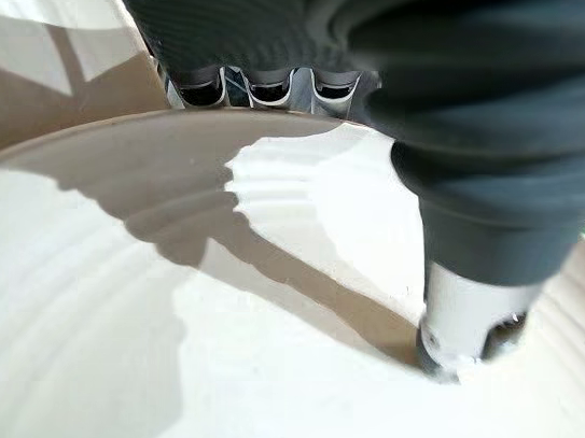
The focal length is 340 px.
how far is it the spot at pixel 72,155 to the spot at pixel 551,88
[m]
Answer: Roughly 0.112 m.
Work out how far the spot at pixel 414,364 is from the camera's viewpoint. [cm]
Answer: Roughly 9.2 cm.
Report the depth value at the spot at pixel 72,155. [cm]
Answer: Roughly 10.1 cm.
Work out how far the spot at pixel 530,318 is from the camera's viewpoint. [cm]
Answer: Roughly 11.5 cm.
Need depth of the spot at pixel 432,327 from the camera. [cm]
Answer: Roughly 7.9 cm.
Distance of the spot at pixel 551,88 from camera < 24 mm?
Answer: No.
